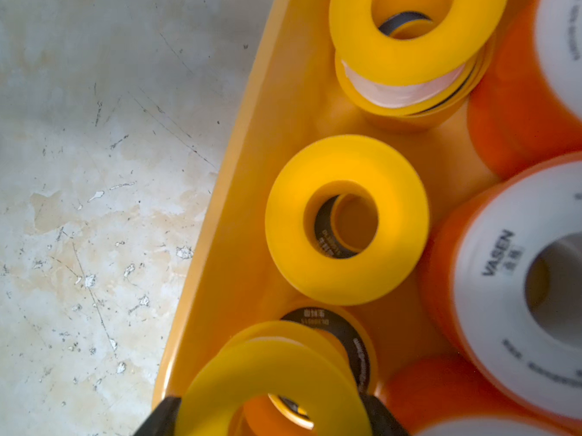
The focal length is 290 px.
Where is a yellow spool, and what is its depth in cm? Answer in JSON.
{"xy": [345, 164], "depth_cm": 10.2}
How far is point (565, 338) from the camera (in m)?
0.09
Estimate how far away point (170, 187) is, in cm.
18.1
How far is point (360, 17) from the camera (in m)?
0.10
